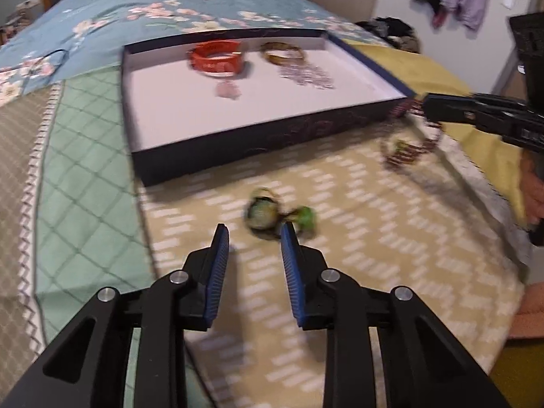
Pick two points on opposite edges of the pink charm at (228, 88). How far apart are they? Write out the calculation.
True size ≈ 2.4 cm
Endpoints: (216, 86), (240, 91)
Apparent size = √((240 − 216)² + (91 − 86)²) = 25 px
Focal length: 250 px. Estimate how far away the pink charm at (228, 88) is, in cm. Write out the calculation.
Distance from the camera = focal length × true size / apparent size = 250 × 2.4 / 25 = 24.0 cm
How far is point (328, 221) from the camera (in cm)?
15.3
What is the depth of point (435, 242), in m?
0.147
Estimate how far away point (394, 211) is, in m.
0.164
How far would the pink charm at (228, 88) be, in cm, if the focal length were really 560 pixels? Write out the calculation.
Distance from the camera = focal length × true size / apparent size = 560 × 2.4 / 25 = 53.8 cm
